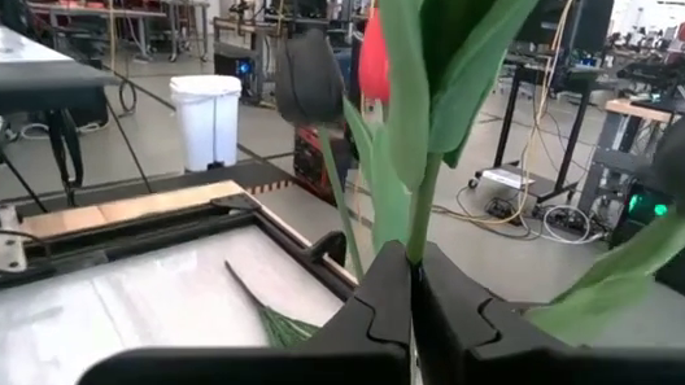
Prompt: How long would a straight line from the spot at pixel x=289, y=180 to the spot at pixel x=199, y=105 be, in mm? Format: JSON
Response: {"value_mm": 764}

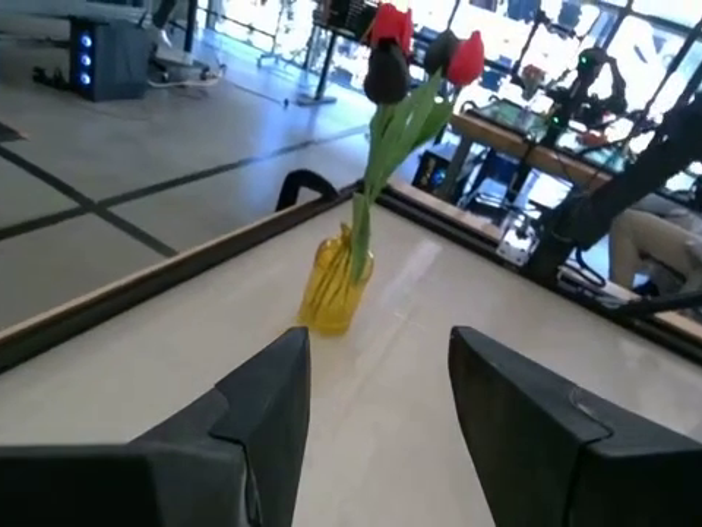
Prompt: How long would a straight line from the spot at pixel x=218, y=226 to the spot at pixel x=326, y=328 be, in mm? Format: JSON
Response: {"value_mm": 1773}

